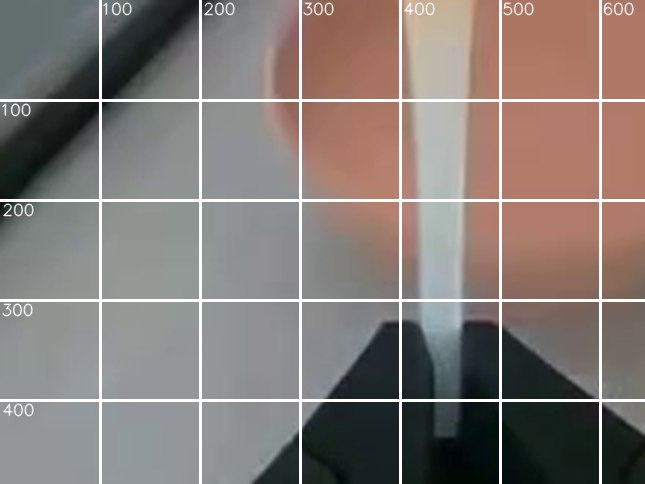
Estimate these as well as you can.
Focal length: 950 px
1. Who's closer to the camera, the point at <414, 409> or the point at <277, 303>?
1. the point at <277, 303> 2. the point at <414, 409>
2. the point at <414, 409>
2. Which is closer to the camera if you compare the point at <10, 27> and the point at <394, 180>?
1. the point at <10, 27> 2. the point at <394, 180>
2. the point at <394, 180>
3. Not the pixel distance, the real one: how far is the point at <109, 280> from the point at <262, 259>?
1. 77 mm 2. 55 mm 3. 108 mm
2. 55 mm
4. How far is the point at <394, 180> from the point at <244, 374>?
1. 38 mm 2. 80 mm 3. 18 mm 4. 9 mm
2. 80 mm
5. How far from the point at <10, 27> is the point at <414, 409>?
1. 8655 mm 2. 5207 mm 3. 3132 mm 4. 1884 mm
4. 1884 mm
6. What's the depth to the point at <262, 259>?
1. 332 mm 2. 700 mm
1. 332 mm
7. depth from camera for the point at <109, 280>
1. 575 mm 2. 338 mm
2. 338 mm
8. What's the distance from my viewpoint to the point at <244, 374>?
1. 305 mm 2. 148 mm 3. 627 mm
1. 305 mm
